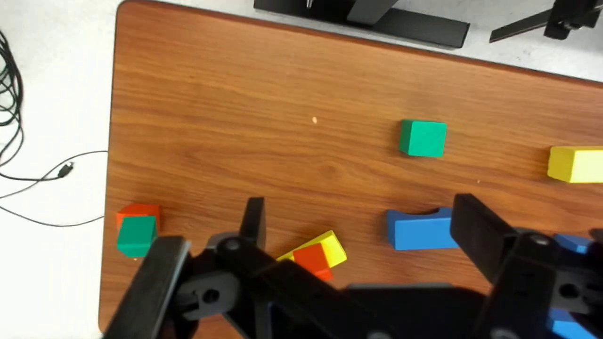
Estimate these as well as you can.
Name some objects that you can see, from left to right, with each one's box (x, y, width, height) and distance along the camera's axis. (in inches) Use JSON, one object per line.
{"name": "orange block", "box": [116, 203, 44, 30], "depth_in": 13.3}
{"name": "green block", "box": [117, 216, 40, 42], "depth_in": 12.2}
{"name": "yellow block", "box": [277, 230, 70, 37], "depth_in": 13.5}
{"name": "blue block", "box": [387, 208, 71, 42], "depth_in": 13.0}
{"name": "green block", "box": [399, 120, 48, 37], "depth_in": 12.1}
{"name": "yellow block", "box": [547, 146, 56, 37], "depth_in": 12.4}

